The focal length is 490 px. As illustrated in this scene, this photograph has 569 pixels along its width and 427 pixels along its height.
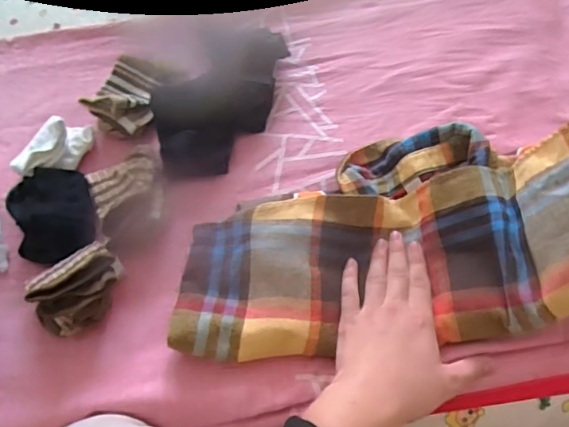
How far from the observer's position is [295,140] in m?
0.608

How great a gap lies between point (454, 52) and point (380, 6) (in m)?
0.137

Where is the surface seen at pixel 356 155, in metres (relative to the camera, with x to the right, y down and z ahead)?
(0.083, -0.067, 0.574)

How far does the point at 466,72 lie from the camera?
64.2cm

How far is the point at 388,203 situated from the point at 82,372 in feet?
1.146

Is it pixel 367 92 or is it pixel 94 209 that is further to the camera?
pixel 367 92

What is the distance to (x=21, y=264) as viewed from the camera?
538 mm

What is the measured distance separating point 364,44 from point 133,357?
0.502 meters

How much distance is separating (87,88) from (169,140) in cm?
18.8

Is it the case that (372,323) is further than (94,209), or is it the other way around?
(94,209)

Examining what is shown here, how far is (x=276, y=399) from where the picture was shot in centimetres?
45.1

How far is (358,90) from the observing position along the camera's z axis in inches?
25.55

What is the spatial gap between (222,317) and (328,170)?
0.219 m

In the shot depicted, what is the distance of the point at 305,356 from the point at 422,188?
0.211 metres

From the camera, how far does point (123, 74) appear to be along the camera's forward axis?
0.639 meters

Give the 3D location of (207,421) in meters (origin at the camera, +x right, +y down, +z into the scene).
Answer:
(-0.069, 0.185, 0.439)

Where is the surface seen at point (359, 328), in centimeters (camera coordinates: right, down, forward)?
(6.8, 10.5, 45.1)

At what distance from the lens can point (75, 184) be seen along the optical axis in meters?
0.557

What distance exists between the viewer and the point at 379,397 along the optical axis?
38.0 cm

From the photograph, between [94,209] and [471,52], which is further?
[471,52]

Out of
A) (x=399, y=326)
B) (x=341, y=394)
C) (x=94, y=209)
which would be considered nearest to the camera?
(x=341, y=394)

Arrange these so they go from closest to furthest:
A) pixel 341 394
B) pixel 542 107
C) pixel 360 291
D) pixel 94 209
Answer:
pixel 341 394
pixel 360 291
pixel 94 209
pixel 542 107

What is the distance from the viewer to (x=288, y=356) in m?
0.475
